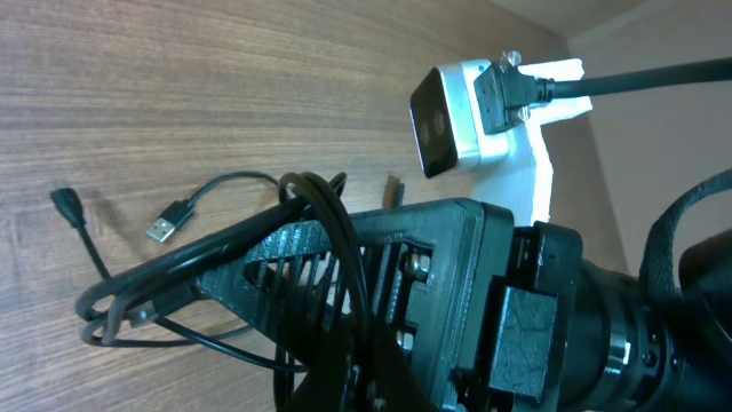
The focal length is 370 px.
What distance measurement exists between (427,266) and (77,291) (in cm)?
21.3

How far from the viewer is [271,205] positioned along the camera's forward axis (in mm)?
295

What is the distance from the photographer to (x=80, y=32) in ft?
0.77

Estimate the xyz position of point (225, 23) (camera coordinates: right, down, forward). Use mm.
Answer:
(-114, -150, 301)

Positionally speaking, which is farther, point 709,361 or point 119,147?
point 119,147

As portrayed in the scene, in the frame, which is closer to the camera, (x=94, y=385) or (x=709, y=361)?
(x=709, y=361)

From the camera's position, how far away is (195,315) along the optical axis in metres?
0.24

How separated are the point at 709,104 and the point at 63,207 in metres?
0.92

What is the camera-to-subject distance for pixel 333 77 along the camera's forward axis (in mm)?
362

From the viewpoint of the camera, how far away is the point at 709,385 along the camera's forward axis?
12.1 cm

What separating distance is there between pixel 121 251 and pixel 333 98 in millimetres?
220

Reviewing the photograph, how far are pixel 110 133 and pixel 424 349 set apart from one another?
24.1 cm

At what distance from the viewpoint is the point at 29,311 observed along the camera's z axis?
0.642ft

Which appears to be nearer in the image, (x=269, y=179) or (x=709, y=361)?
(x=709, y=361)

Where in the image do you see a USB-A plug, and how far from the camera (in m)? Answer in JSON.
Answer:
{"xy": [168, 220], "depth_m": 0.245}

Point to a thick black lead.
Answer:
[641,78]

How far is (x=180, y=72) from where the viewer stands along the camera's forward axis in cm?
27.0

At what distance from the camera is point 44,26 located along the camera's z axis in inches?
8.81

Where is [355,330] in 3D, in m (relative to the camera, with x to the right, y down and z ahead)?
(-0.003, 0.028, 0.086)
